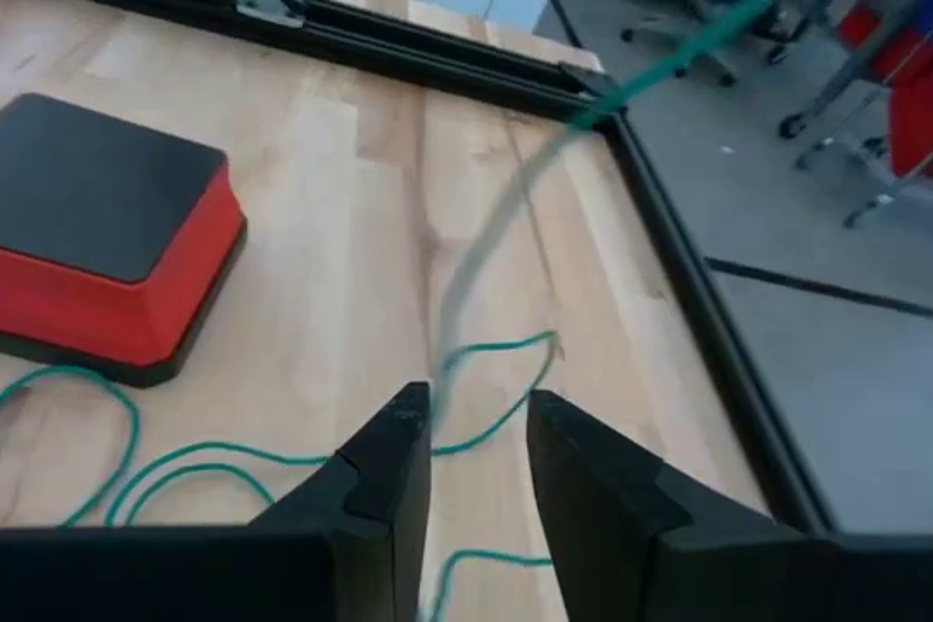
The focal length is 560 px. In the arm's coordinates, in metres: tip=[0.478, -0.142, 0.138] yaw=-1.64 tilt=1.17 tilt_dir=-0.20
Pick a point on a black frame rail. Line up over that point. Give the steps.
Black frame rail: at (320, 28)
Where the gripper would land: (351, 620)
Error right in the picture ≈ -0.077 m
Error up in the picture ≈ 0.415 m
Picture right, in the arm's axes = (cos(yaw), sin(yaw)) = (cos(-1.64), sin(-1.64)) = (-0.069, -0.998)
Picture up, in the arm's axes = (-sin(yaw), cos(yaw)) = (0.998, -0.069)
Move = error right × picture right + error up × picture up = -0.077 × (-0.069, -0.998) + 0.415 × (0.998, -0.069) = (0.419, 0.048) m
New position = tip + move = (0.478, -0.142) + (0.419, 0.048) = (0.897, -0.094) m
Distance to move = √(0.419² + 0.048²) = 0.422 m
Lined up before moving (within 0.02 m)? 0.422 ≥ 0.02, so no
